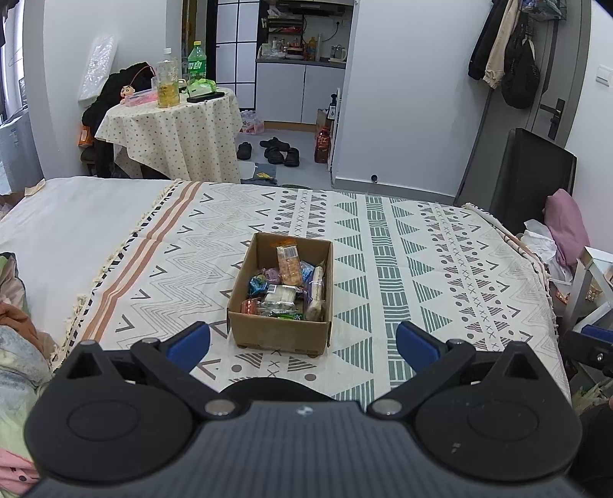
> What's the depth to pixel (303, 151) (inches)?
91.4
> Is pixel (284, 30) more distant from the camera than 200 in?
No.
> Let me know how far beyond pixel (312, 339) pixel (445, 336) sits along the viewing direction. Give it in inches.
3.1
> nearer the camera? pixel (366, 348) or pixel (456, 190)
pixel (366, 348)
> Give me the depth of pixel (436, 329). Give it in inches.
20.0
